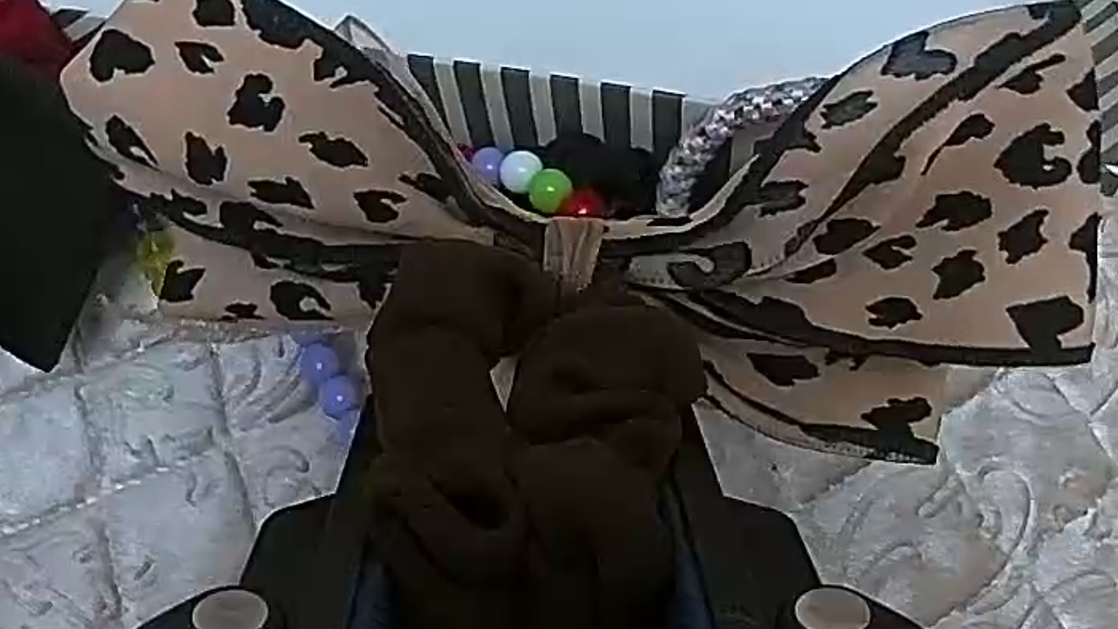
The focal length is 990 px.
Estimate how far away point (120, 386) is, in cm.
21.1
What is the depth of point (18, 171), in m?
0.188
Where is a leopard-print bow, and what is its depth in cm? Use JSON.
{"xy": [911, 223], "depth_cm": 11.5}
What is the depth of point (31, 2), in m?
0.242
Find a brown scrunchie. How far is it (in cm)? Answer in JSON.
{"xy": [513, 524], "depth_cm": 9.2}
